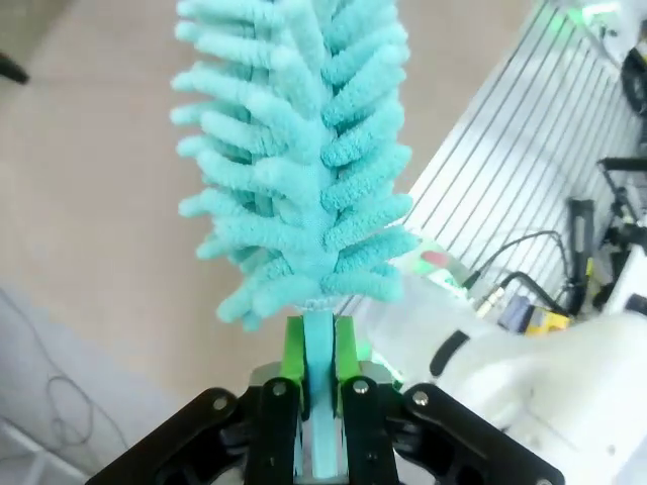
Q1. How far does the spot at (27,209) lie from the point of view of this shot in cm?
A1. roughly 27.9 centimetres

Q2. What's the 3D distance the spot at (27,209) to the spot at (354,452) in cm?
A2. roughly 36.4 centimetres

Q3. How far away does the spot at (311,201) sit from the point where this was shot in cm?
A3. roughly 10.6 centimetres

Q4. what depth is the spot at (473,75) at
(in cm)
A4. roughly 40.6 centimetres

